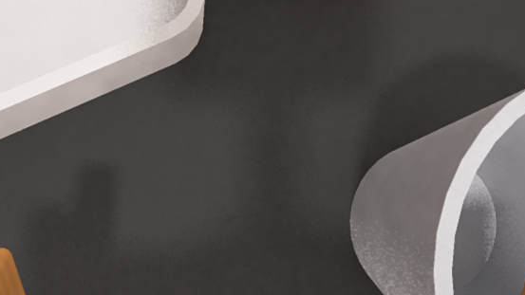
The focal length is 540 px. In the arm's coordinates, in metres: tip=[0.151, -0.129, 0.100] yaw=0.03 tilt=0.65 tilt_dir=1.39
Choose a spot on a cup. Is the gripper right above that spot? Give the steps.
Cup: pixel (498, 204)
Where the gripper would land, going straight down: (240, 232)
Gap right in the picture ≈ 0.079 m
Gap up in the picture ≈ 0.009 m
Picture right, in the arm's axes = (cos(yaw), sin(yaw)) = (cos(0.03), sin(0.03)) = (1.000, 0.030)
Picture up, in the arm's axes = (-sin(yaw), cos(yaw)) = (-0.030, 1.000)
Move = gap right · picture right + gap up · picture up = 0.079 · (1.000, 0.030) + 0.009 · (-0.030, 1.000) = (0.079, 0.011) m
Target = tip + move = (0.151, -0.129) + (0.079, 0.011) = (0.230, -0.118) m
Distance to move = √(0.079² + 0.011²) = 0.080 m
Lined up (within 0.02 m)? 0.080 ≥ 0.02, so no
